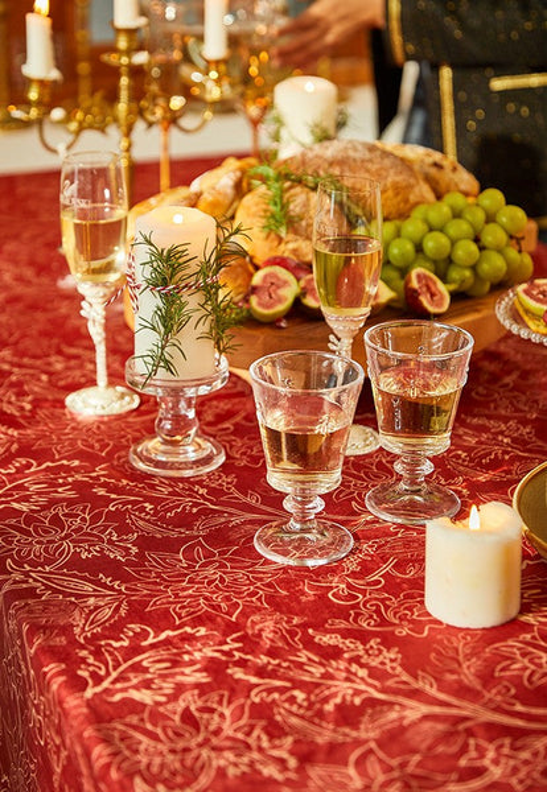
How broad is the gold candelabra at pixel (127, 99)? Use m. Digits only. 0.23
Report the longest visible dimension of the clear glass goblet at pixel (349, 264). Use m. Digits only. 0.22
What's the clear glass goblet at pixel (349, 264)'s width? Use m. Digits only. 0.05
What length does the white pillar candle at pixel (148, 300) have? Use m. Digits only. 0.14
